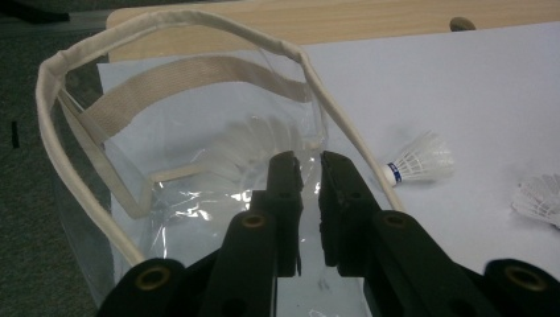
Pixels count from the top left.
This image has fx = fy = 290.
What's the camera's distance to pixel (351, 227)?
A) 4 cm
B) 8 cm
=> B) 8 cm
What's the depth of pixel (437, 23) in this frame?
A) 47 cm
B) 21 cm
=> A) 47 cm
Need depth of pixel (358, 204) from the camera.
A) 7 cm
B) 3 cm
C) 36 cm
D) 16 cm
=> A) 7 cm
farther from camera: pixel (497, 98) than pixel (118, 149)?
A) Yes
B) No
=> A) Yes
